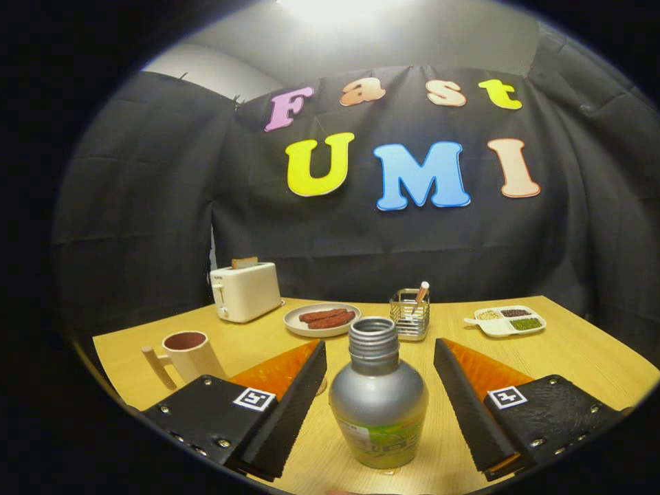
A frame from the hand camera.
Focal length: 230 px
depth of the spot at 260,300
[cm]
65.5 cm

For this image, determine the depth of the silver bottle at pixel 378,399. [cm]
9.5 cm

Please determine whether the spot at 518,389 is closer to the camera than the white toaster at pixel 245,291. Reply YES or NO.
YES

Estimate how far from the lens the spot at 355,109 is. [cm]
85.3 cm

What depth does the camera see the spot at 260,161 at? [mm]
1054 mm

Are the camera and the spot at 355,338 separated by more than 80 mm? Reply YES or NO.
YES

